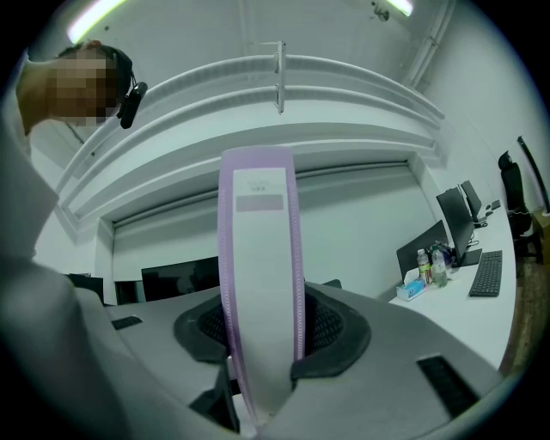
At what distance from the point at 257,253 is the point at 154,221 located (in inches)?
51.68

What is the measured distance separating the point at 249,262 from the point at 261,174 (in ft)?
0.18

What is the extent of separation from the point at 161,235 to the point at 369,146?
192.6cm

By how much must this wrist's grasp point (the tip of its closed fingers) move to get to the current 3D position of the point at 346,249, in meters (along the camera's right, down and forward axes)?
(0.514, 0.171, 0.712)

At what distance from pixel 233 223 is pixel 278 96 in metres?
0.89

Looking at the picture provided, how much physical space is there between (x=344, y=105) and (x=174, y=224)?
1.67 meters

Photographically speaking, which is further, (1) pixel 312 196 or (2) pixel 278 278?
(1) pixel 312 196

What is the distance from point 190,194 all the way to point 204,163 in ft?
0.95

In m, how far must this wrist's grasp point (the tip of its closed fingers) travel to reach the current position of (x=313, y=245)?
0.79

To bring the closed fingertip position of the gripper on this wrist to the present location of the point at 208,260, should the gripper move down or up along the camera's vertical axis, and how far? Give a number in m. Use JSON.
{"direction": "down", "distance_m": 0.093}

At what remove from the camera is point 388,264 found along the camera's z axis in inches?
30.29

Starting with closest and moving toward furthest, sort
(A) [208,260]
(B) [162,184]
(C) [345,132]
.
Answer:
(A) [208,260] → (B) [162,184] → (C) [345,132]

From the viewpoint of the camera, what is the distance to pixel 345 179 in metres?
1.02

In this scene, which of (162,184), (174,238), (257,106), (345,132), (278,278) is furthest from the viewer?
(345,132)

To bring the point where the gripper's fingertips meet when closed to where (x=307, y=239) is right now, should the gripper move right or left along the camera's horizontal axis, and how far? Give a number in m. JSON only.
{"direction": "right", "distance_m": 0.233}

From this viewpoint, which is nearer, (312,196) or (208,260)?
(208,260)

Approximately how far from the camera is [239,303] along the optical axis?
0.07m

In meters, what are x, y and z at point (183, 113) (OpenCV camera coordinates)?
(-0.528, -0.614, 0.546)

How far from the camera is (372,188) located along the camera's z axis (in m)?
0.99

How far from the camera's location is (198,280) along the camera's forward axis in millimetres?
375

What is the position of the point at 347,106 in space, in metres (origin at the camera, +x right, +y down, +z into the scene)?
(0.612, -0.915, 0.794)

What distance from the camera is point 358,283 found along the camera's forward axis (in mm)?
739

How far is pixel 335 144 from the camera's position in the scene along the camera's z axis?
88.9cm

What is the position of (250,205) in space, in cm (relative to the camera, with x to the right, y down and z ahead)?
(-1.4, -0.7, 7.9)

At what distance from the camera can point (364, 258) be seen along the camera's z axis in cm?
79.4

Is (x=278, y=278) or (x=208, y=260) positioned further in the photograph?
(x=208, y=260)

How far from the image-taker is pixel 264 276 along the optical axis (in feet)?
0.24
